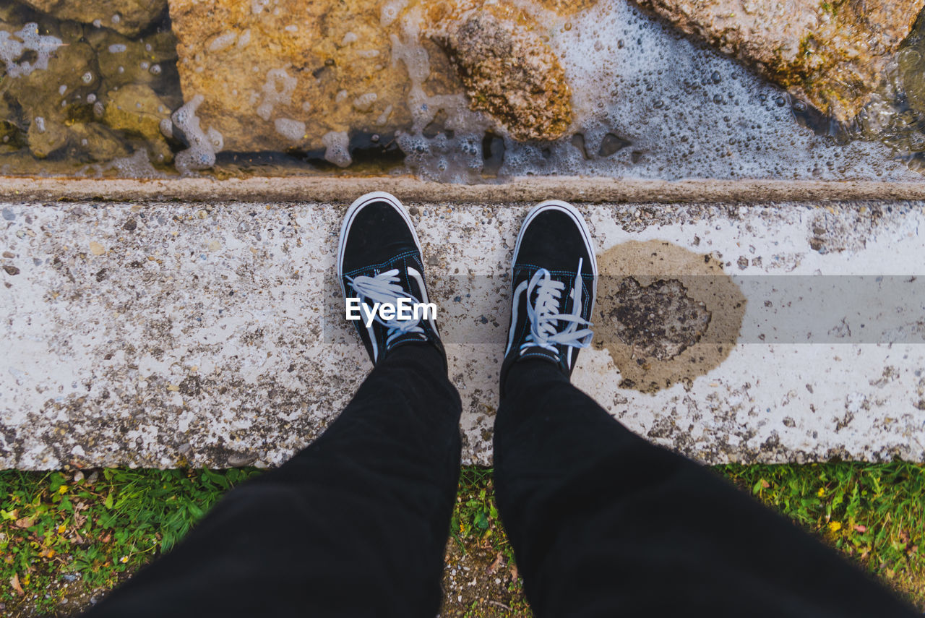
### How wide does the black sneaker at (552, 288) measure? Answer in millimetres. Return JSON.
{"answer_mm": 105}

### Say the depth of the black sneaker at (552, 288). Answer in millimetres. Return JSON.
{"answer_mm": 642}

